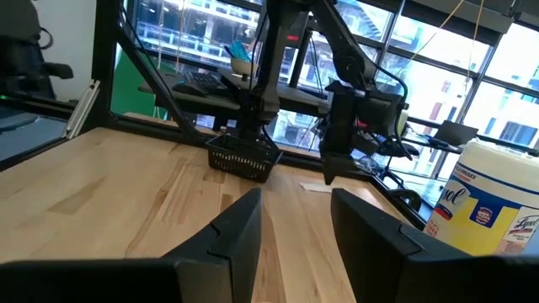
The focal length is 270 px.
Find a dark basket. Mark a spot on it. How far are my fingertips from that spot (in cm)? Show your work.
Where the fingertips would meet: pixel (302, 198), depth: about 10.9 cm
Dark basket: pixel (238, 156), depth: about 57.2 cm
Forward = object depth - fingertip depth = 57.2 - 10.9 = 46.3 cm
Right of the fingertips: about -8.8 cm
Down from the fingertips: about -0.8 cm
Straight-line distance = sqrt(forward^2 + right^2 + down^2) = sqrt(46.3^2 + (-8.8)^2 + (-0.8)^2) = 47.1 cm
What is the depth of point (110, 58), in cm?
62.0
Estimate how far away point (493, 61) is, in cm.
370.1
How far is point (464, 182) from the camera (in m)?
0.350
